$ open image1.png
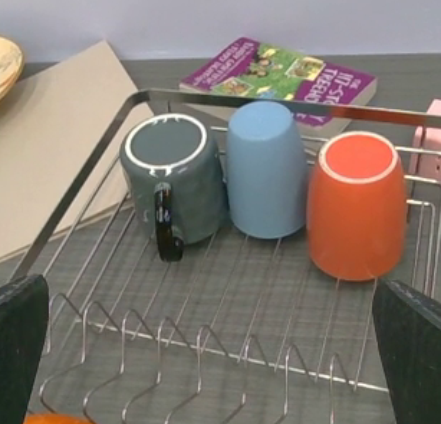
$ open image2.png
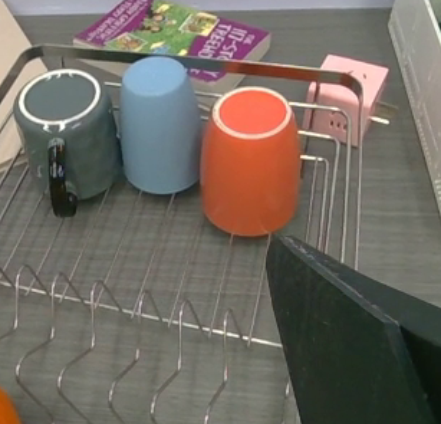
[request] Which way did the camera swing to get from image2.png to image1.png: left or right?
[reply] left
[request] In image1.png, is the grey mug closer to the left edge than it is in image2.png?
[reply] no
